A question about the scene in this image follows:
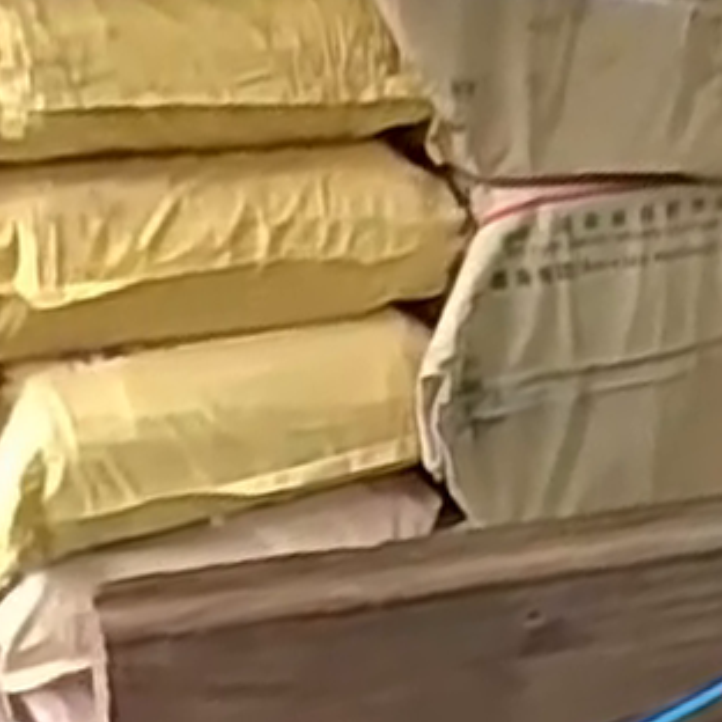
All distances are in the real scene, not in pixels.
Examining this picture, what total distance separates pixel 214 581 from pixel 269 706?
35 mm

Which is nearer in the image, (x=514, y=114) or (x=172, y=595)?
(x=172, y=595)

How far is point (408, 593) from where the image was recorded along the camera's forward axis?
444mm

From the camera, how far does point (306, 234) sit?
1.389 m

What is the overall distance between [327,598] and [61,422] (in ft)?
3.168

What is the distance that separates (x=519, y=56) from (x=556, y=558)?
0.952 meters

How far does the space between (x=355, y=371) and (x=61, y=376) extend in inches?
9.22

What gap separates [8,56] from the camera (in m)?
1.262

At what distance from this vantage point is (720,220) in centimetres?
148.7

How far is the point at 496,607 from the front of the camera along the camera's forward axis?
450mm

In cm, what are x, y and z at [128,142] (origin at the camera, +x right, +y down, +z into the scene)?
(-17.0, -15.9, 134.7)

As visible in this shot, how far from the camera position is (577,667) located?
1.541 feet

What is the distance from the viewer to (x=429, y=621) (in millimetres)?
445

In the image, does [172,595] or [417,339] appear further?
[417,339]

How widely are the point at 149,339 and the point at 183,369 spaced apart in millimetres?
36

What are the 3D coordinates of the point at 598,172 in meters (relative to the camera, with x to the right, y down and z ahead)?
(0.187, -0.148, 1.421)

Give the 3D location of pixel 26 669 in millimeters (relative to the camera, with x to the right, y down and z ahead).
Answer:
(-262, 242, 1404)

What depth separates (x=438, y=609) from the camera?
44.5 cm

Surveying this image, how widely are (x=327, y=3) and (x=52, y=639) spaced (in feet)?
1.733

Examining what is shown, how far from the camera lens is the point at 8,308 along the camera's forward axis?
1337mm
